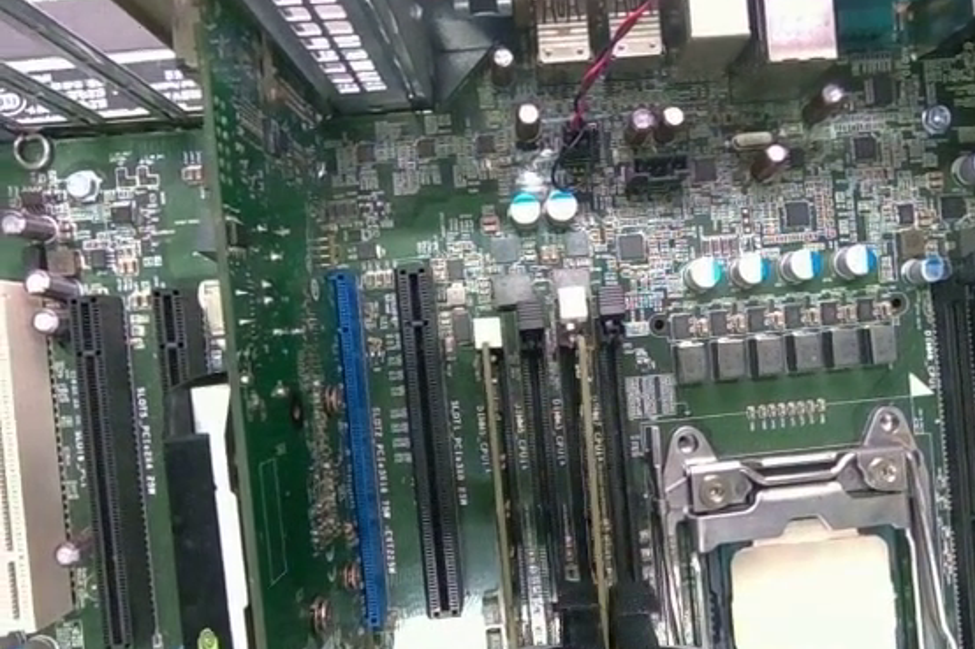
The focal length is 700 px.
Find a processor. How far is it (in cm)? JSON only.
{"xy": [813, 600], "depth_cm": 18.3}
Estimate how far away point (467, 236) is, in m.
0.186
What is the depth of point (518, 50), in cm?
18.1
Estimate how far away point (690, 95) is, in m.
0.189
